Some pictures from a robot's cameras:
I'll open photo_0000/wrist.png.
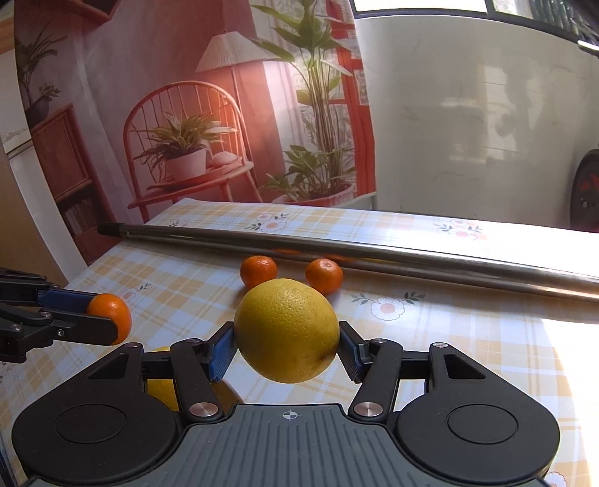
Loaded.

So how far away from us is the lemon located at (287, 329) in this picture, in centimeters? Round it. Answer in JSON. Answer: {"value_cm": 12}
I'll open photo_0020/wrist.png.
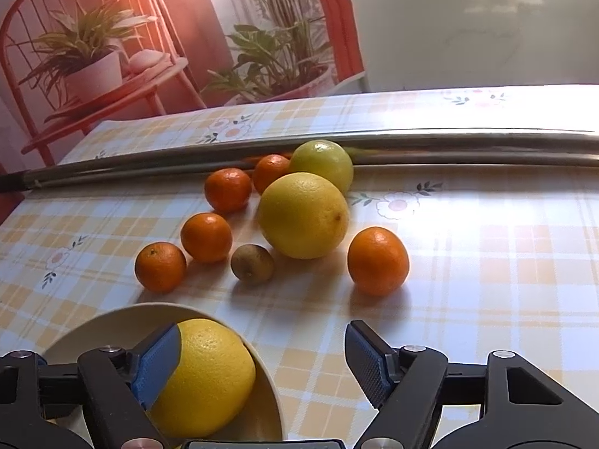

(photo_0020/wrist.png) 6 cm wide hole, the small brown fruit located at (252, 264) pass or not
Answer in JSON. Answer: {"value": true}
